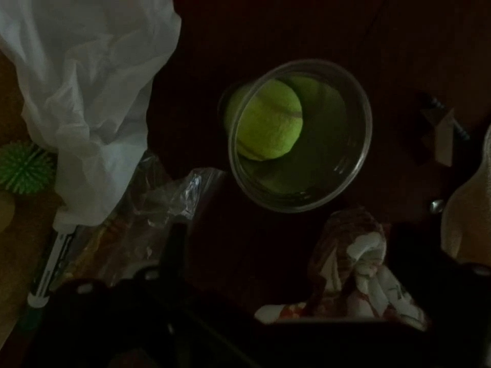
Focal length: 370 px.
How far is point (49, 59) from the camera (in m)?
0.230
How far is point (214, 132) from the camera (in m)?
0.327
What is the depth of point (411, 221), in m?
0.423
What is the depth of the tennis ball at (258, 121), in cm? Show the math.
True span ≈ 5.0 cm
Edges: (235, 126), (302, 113)
Apparent span = √((302 − 235)² + (126 − 113)²) = 68 px
Distance = focal length × true span / apparent span = 370 × 5.0 / 68 = 27.2 cm
